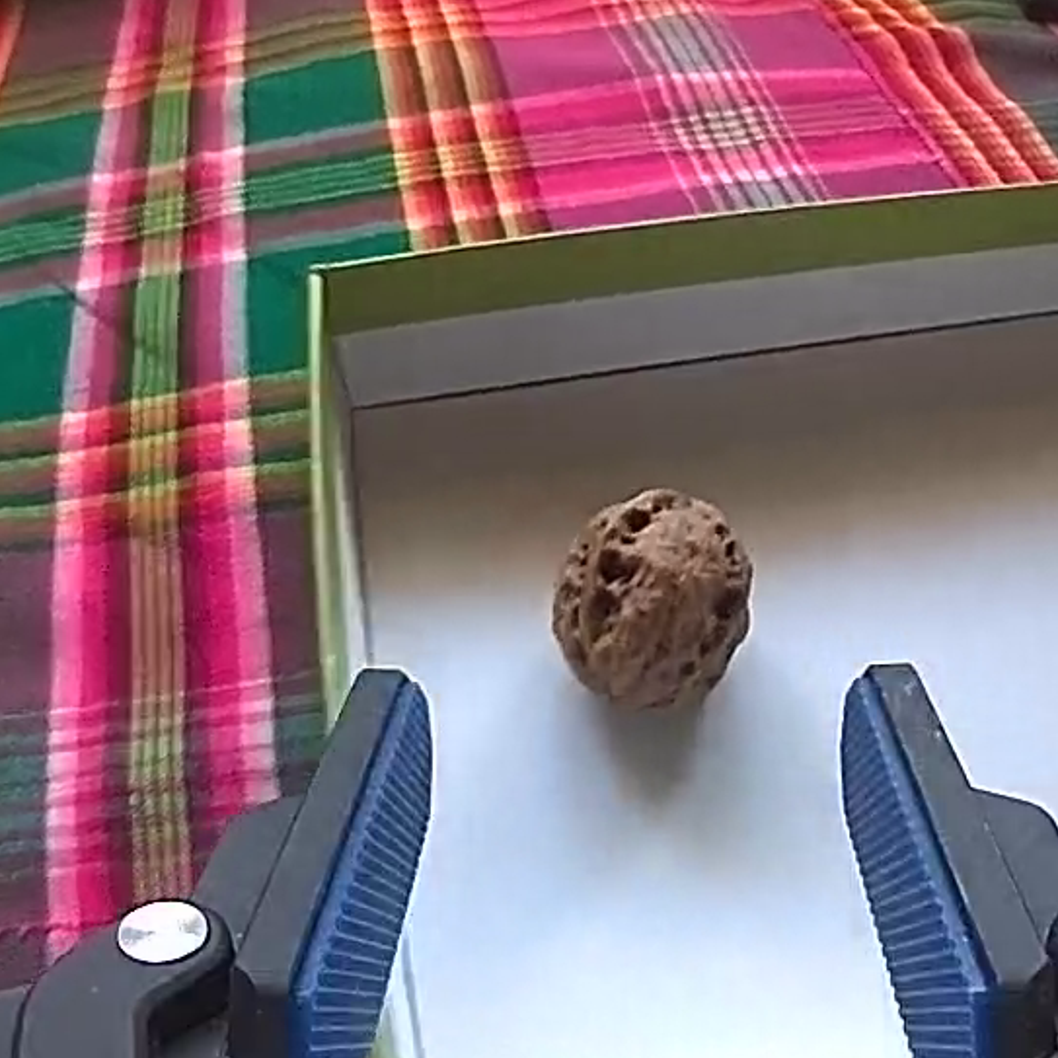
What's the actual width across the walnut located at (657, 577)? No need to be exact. 3 cm.
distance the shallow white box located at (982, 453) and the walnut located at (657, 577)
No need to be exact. 8 cm.
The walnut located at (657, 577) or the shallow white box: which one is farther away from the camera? The shallow white box.
